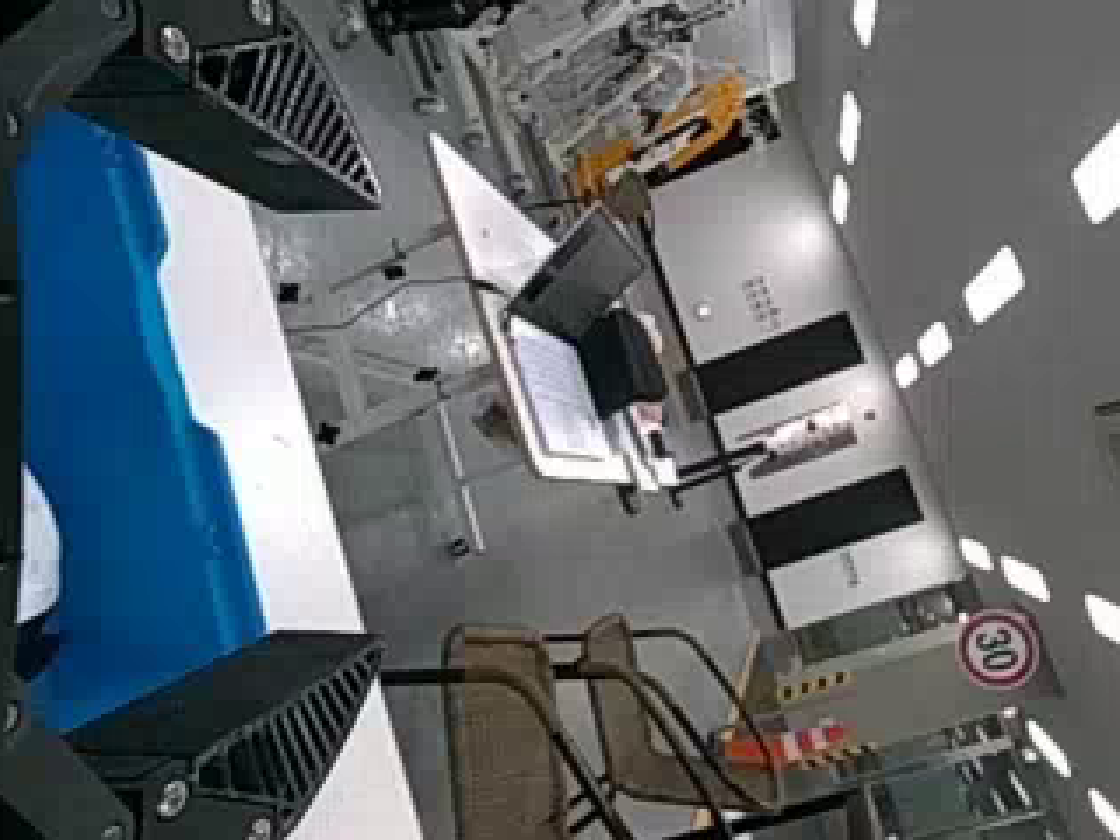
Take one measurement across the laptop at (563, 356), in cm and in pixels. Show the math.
Actual span ≈ 38.3 cm
Edge pixels: (546, 449), (590, 212)
Span in the image = √((590 − 546)² + (449 − 212)²) = 241 px
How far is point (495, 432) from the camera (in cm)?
161.1
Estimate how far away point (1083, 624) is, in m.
5.798
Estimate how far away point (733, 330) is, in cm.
825.4
